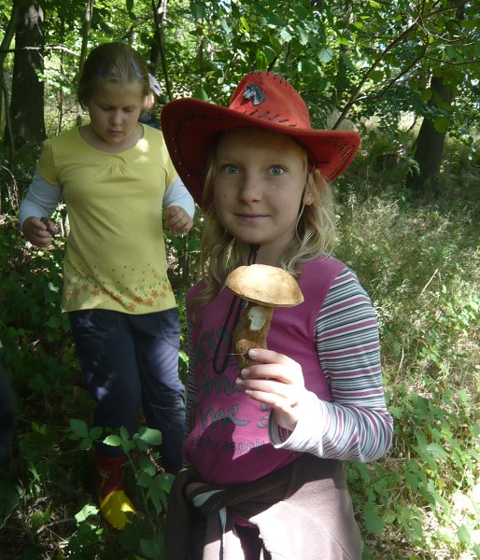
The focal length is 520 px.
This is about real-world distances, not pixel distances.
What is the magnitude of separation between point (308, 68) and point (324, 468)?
2.56 metres

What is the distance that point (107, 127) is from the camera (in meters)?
2.46

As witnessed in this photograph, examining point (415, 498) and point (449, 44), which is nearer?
point (415, 498)

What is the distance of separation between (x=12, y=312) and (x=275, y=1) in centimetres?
264

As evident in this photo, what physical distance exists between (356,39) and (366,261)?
6.18ft

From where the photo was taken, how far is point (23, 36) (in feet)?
24.5

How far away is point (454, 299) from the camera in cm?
408

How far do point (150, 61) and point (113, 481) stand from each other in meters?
3.19

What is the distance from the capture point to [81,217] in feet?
8.17

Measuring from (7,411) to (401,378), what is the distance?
9.81 feet

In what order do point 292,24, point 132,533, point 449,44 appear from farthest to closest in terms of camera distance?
1. point 449,44
2. point 292,24
3. point 132,533

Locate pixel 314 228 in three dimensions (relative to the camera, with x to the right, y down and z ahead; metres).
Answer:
(0.20, -0.14, 1.39)

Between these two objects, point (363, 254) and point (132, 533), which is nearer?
point (132, 533)

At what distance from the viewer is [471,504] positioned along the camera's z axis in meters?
2.51

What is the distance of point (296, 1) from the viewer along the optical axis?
3008 mm

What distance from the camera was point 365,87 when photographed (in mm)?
10414

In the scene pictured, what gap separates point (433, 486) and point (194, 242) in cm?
221

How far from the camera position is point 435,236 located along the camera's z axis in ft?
19.6

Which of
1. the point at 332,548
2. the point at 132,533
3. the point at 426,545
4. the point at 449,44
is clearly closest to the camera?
the point at 332,548

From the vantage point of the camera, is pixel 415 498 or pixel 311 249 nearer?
pixel 311 249

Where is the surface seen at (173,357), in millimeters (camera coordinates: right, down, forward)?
(-332, 384, 2611)

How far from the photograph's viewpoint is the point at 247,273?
104 centimetres

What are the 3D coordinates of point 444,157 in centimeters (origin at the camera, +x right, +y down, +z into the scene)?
(473, -283, 1210)
